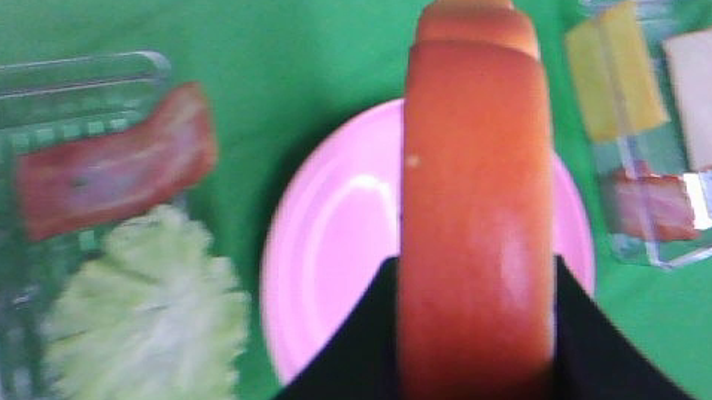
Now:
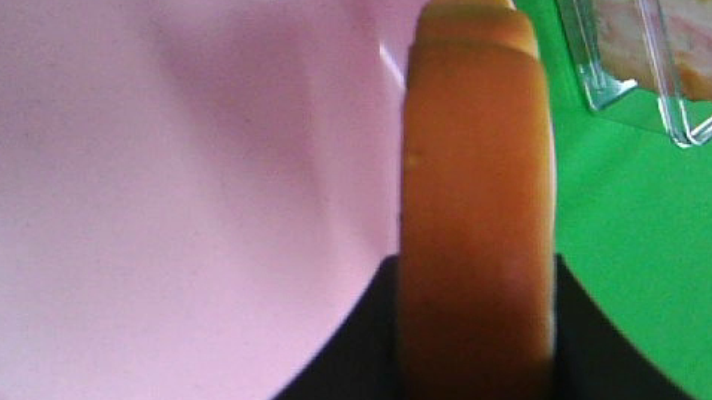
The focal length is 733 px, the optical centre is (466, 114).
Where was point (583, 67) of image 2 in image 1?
[615, 235]
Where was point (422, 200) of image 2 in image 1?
moved
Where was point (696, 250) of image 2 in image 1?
[694, 365]
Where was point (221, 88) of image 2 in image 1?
hidden
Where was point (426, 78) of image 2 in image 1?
moved
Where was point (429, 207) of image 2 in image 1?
moved
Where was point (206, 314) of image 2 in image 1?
hidden
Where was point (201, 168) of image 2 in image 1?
hidden
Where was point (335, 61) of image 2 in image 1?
hidden
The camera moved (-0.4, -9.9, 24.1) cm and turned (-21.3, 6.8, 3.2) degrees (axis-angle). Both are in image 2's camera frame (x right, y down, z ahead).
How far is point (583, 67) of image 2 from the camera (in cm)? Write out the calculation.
Match in image 1: (615, 235)
Lens distortion: small
With the camera's turn undone = (615, 235) rotated by (21.3, -6.8, -3.2) degrees = (525, -47)
Parallax in y = -47 - 67 = -114 px
Pixels from centre = -47 - 114 = -161 px
Depth = (focal length · move down - pixels from centre · move ahead) / parallax = (733 · (-9.9) - (-161) · 24.1) / (-114) = (-7256.7 - (-3880.1)) / (-114) = -3376.6 / (-114) = 29.6 cm
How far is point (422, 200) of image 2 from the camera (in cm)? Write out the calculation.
Match in image 1: it moved, so can't triangulate
Estimated depth ≈ 8.2 cm
